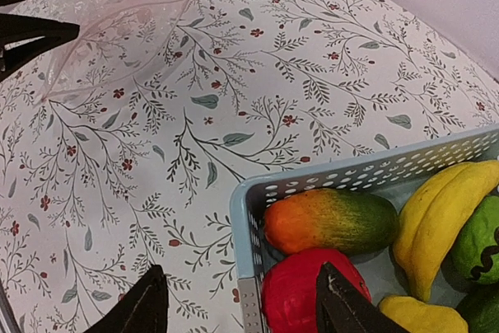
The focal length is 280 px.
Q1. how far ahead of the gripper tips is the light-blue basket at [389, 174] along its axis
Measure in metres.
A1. 0.12m

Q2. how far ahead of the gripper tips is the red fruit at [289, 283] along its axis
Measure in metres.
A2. 0.03m

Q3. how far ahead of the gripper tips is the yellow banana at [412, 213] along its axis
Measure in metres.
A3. 0.09m

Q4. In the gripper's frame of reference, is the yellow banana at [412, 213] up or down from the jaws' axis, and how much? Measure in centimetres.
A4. 6cm down

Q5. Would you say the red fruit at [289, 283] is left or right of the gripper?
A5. right

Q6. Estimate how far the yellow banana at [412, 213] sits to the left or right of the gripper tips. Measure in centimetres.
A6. 15cm right

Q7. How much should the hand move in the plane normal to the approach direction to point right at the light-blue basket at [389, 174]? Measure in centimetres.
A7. 13cm right; 4cm down

